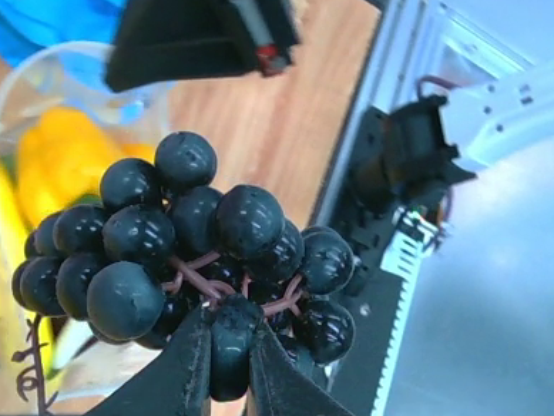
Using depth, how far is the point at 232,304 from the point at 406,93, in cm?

Roughly 62.1 centimeters

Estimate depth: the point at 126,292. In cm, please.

Roughly 12.2 centimeters

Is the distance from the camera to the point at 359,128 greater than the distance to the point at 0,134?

Yes

